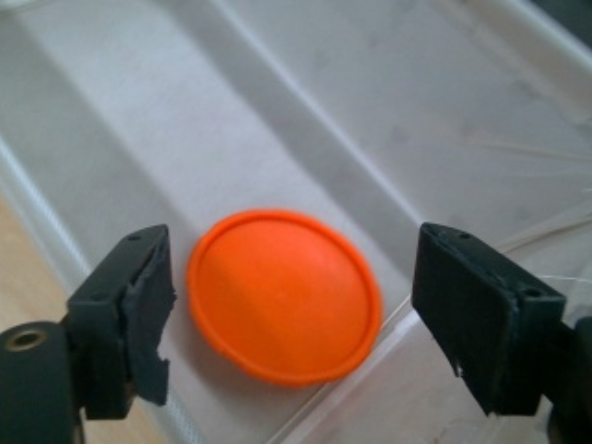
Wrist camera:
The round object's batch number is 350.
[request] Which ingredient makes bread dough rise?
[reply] Yeast
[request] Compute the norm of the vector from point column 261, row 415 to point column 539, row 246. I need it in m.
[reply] I get 0.231m.
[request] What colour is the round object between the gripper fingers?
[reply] The round object is orange.
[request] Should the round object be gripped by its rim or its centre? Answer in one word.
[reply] Rim
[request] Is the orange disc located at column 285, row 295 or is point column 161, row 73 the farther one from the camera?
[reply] Point column 161, row 73 is farther.
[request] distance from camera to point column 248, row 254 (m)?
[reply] It's roughly 0.306m from the lens.
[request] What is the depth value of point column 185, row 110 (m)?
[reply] Point column 185, row 110 sits about 0.368m away.
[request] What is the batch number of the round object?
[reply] Batch number 350
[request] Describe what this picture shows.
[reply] A round orange object lies on a pale plastic surface between two black gripper fingers.
